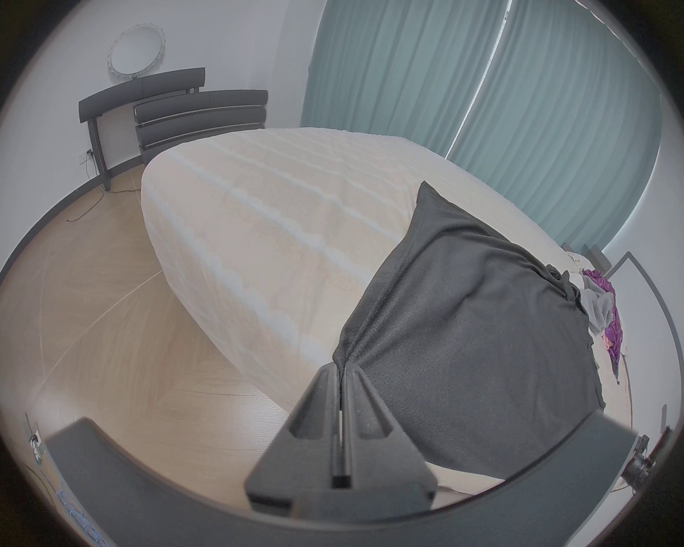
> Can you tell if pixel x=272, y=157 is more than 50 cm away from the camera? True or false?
false
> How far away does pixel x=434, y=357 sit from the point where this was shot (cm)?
11.6 cm
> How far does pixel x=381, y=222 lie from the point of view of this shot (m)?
0.221 m
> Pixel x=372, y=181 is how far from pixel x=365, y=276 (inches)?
8.7 in
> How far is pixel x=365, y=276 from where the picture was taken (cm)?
15.8 cm
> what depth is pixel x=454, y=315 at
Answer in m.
0.141 m
